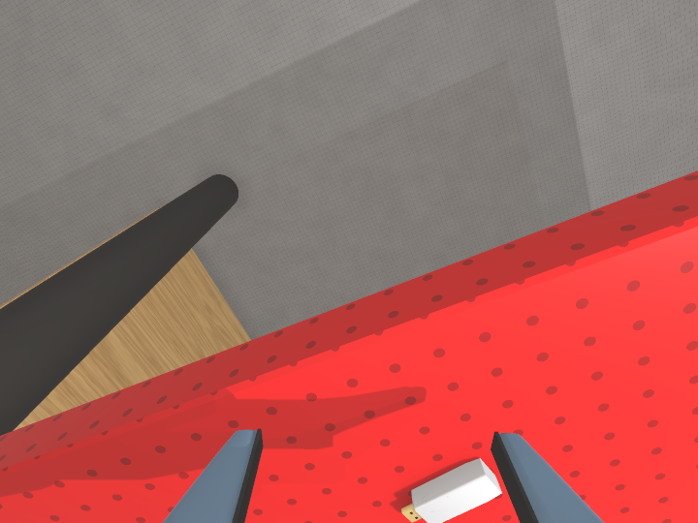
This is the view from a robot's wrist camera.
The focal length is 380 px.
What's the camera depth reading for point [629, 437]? Its depth is about 14.4 centimeters.
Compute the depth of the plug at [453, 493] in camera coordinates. About 14.3 centimeters from the camera.
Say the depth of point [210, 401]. Estimated at 13.4 centimeters.
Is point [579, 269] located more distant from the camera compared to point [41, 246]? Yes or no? No.
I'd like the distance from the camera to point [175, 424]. Roughly 13.8 centimeters.
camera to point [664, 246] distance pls It's 11.2 centimeters away.
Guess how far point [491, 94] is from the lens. Close to 89.7 centimeters.
